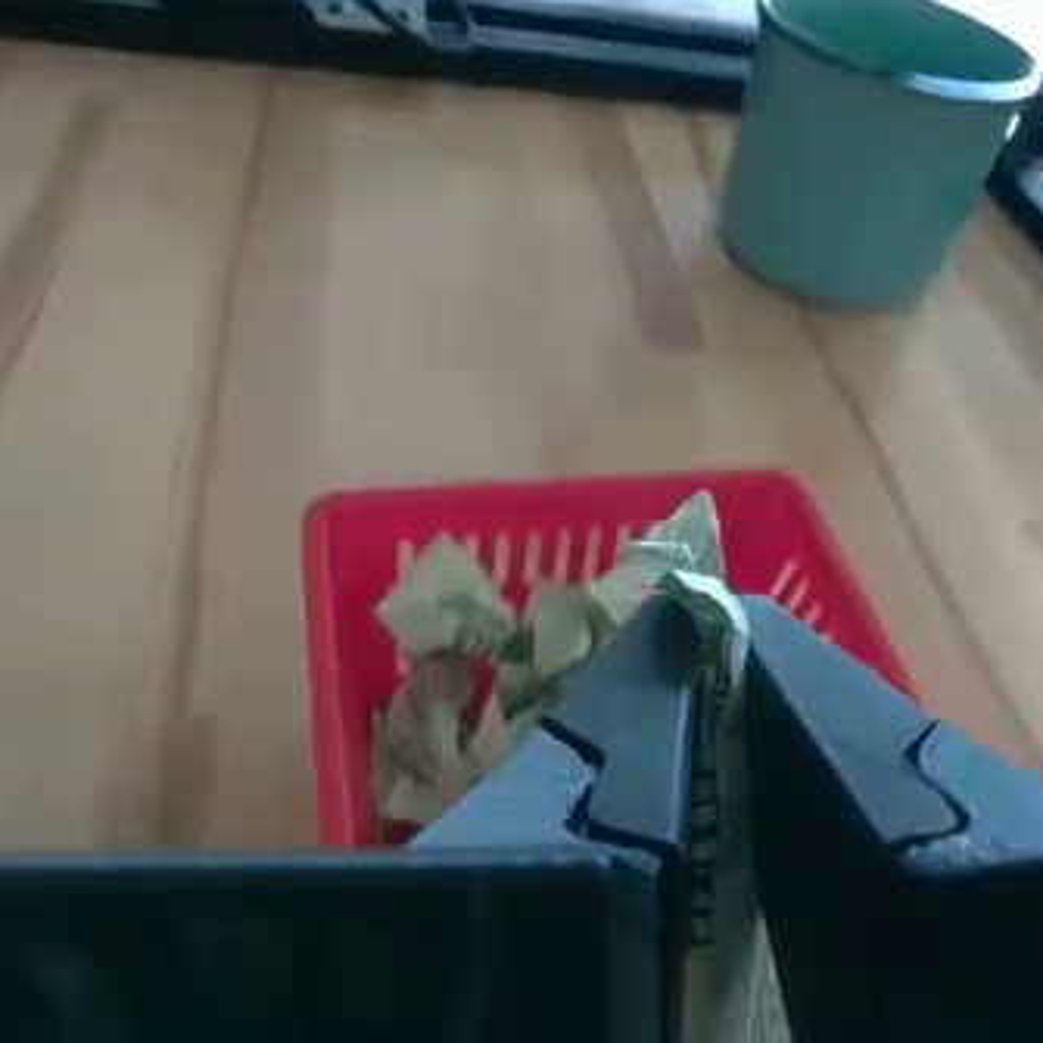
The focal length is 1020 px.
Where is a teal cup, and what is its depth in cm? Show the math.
Location: (882, 135)
Opposite edges: (747, 71), (974, 213)
Apparent span = √((974 − 747)² + (213 − 71)²) = 268 px
True span ≈ 10.2 cm
Depth = focal length × true span / apparent span = 1020 × 10.2 / 268 = 38.8 cm
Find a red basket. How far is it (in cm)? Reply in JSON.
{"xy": [347, 558], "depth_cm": 20.8}
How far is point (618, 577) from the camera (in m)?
0.210
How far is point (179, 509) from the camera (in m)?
0.270
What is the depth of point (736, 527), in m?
0.240
